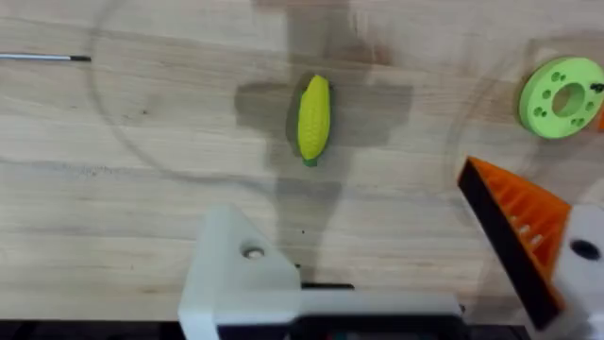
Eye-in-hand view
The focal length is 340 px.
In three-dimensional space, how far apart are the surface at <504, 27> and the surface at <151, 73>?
0.373 meters.
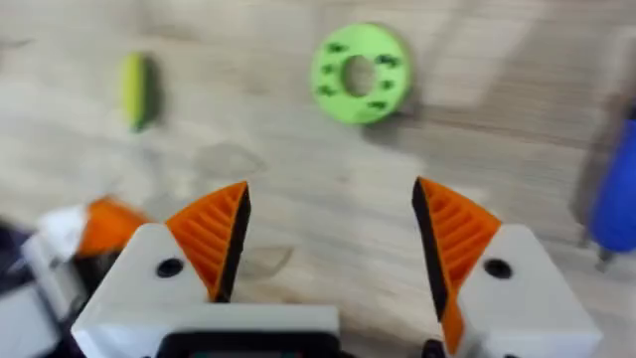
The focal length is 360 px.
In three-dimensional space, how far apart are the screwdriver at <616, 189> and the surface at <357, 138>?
0.211 meters.
